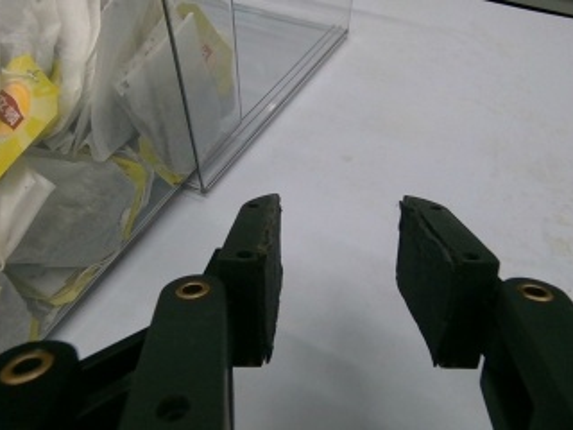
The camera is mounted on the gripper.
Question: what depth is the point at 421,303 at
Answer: roughly 8.3 cm

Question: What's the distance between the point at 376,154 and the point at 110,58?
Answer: roughly 12.8 cm

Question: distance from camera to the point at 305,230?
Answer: roughly 16.5 cm

